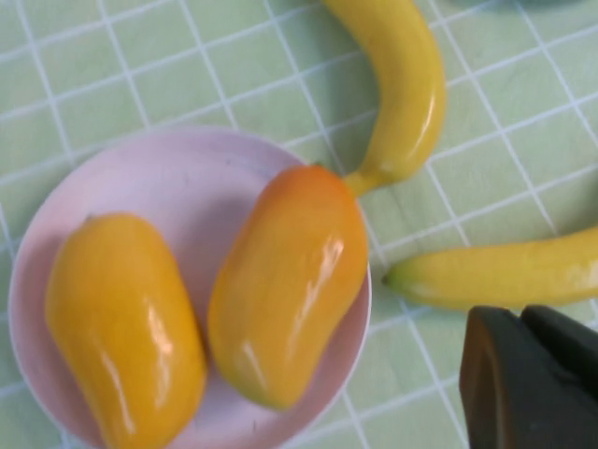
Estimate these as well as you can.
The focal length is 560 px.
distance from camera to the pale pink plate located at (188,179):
329 mm
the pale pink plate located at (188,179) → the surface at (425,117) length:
138 mm
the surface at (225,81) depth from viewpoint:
348 mm
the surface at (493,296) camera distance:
284 mm
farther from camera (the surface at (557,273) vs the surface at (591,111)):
The surface at (591,111)
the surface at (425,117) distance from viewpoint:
294 mm
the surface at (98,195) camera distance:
322 mm
